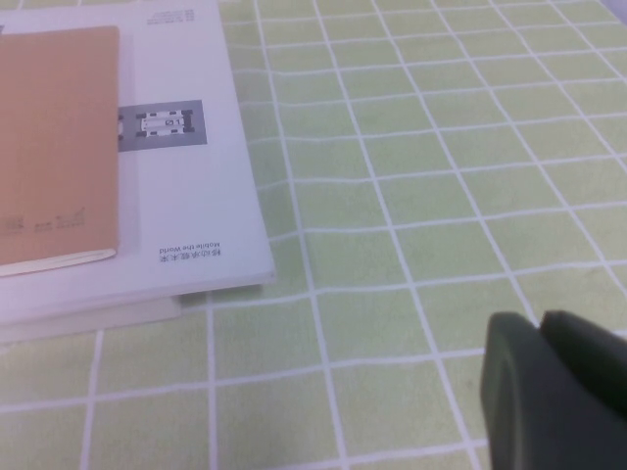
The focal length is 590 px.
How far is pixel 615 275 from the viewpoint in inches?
11.45

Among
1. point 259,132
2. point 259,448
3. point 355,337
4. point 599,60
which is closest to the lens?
point 259,448

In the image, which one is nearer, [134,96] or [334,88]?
[134,96]

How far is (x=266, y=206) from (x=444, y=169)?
0.350ft

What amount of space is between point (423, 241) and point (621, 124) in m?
0.17

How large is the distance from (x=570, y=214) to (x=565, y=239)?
0.065 feet

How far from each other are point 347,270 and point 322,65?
0.19 m

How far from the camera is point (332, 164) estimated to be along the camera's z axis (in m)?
0.35

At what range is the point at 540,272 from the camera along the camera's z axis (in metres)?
0.29

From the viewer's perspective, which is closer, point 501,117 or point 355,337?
point 355,337

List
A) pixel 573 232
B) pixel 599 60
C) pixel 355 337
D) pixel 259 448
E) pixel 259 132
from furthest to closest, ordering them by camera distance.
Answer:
pixel 599 60 > pixel 259 132 > pixel 573 232 > pixel 355 337 > pixel 259 448

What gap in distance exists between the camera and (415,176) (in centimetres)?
34.1

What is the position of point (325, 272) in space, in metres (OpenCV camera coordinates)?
(0.010, 0.015, 0.292)

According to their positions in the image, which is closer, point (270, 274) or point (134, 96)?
point (270, 274)

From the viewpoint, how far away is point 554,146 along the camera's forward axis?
36.0 centimetres

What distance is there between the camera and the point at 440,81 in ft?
1.35

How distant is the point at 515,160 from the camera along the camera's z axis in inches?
13.83

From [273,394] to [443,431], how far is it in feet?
0.23

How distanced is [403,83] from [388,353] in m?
0.22

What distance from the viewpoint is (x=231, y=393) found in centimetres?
24.7

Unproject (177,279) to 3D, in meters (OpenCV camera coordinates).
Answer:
(-0.054, 0.016, 0.252)

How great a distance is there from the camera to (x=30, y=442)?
23.4cm

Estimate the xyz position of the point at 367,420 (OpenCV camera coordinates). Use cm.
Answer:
(2.5, 7.2, 23.8)
